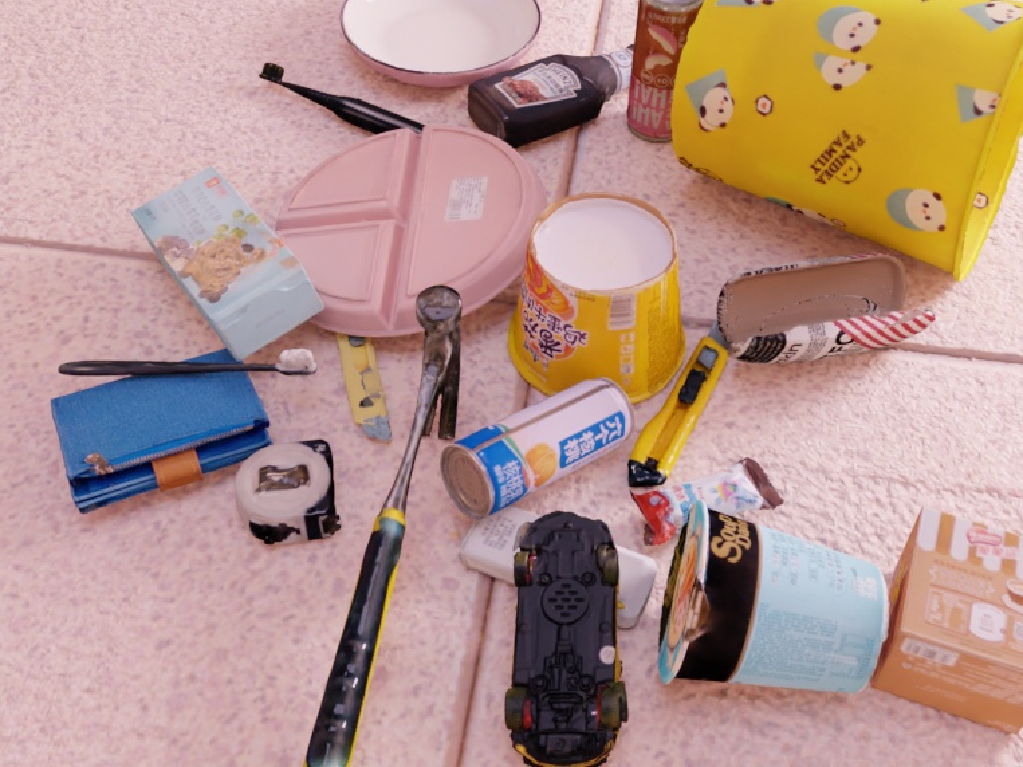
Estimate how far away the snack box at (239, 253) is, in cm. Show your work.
Opposite edges: (172, 187), (284, 334)
Physical size ≈ 13.9 cm
Size in the image = √((284 - 172)² + (334 - 187)²) = 185 px
Focal length ≈ 1230 px
Distance from the camera = focal length · physical size / size in the image = 1230 · 13.9 / 185 = 92.4 cm
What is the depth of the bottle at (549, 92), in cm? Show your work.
Opposite edges: (469, 117), (631, 62)
Physical size ≈ 15.8 cm
Size in the image = √((631 - 469)² + (117 - 62)²) = 171 px
Distance from the camera = focal length · physical size / size in the image = 1230 · 15.8 / 171 = 113.6 cm
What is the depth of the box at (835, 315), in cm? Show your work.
Opposite edges: (714, 336), (924, 308)
Physical size ≈ 16.3 cm
Size in the image = √((924 - 714)² + (336 - 308)²) = 212 px
Distance from the camera = focal length · physical size / size in the image = 1230 · 16.3 / 212 = 94.6 cm
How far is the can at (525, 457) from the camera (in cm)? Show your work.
Opposite edges: (446, 490), (628, 398)
Physical size ≈ 13.8 cm
Size in the image = √((628 - 446)² + (490 - 398)²) = 204 px
Distance from the camera = focal length · physical size / size in the image = 1230 · 13.8 / 204 = 83.2 cm
